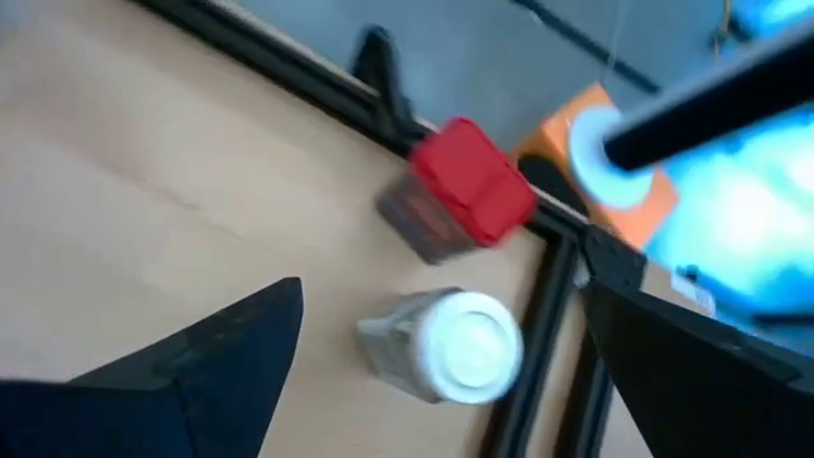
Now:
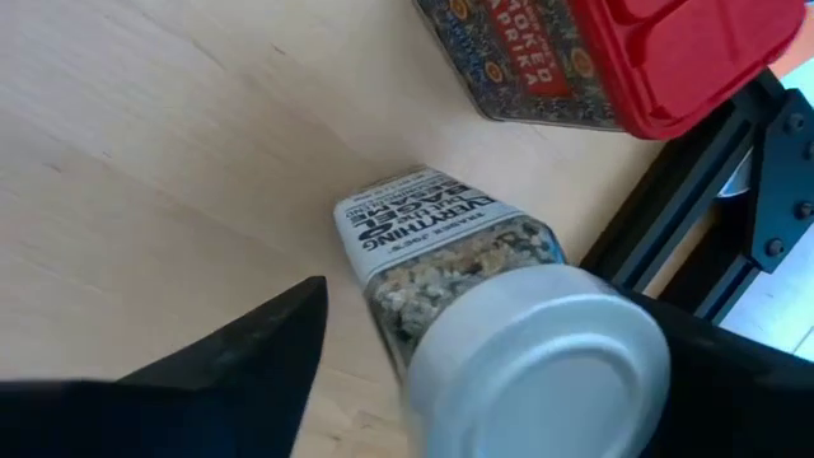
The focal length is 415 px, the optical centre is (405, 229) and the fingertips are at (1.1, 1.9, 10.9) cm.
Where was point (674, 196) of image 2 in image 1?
[550, 288]
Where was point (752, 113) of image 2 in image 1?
[575, 239]
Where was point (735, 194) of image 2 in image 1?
[585, 281]
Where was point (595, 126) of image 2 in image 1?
[475, 251]
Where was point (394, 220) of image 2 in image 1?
[394, 310]
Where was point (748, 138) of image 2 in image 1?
[577, 251]
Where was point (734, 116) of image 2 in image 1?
[564, 241]
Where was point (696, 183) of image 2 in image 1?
[558, 278]
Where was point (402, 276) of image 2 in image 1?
[401, 319]
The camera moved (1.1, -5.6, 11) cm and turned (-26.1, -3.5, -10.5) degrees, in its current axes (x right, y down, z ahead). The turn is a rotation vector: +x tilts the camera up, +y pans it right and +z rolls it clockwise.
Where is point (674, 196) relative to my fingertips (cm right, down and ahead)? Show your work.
Match in image 1: (550, 288)
Lens distortion: small
Corrected for the turn = (550, 288) rotated by (26.1, 3.5, 10.5) degrees = (588, 124)
Parallax in x = 588 − 674 = -86 px
Pixels from centre = 588 − 405 = 183 px
Depth = (focal length × move right − pixels from centre × move ahead) / parallax = (415 × 1.1 − 183 × 11) / (-86) = (456.5 − 2013) / (-86) = -1556.5 / (-86) = 18.1 cm
Right of the camera = (x − centre x) × depth / focal length = (674 − 405) × 18.1 / 415 = 11.7 cm
Down from the camera = (y − centre y) × depth / focal length = (196 − 229) × 18.1 / 415 = -1.4 cm
From the fingertips = (right, down, depth) − fingertips = (11.7, -1.4, 18.1) − (1.1, 1.9, 10.9) = (10.6, -3.3, 7.2) cm
Between the fingers? no
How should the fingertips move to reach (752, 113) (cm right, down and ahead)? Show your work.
Match in image 1: (575, 239)
Lens distortion: small
Corrected for the turn = (575, 239) rotated by (26.1, 3.5, 10.5) degrees = (635, 76)
Parallax in x = 635 − 752 = -117 px
Pixels from centre = 635 − 405 = 230 px
Depth = (focal length × move right − pixels from centre × move ahead) / parallax = (415 × 1.1 − 230 × 11) / (-117) = (456.5 − 2530) / (-117) = -2073.5 / (-117) = 17.7 cm
Right of the camera ≈ 15.0 cm
Down from the camera ≈ -5.0 cm
From the fingertips = (right, down, depth) − fingertips = (15.0, -5.0, 17.7) − (1.1, 1.9, 10.9) = (13.9, -6.9, 6.8) cm
Between the fingers? no
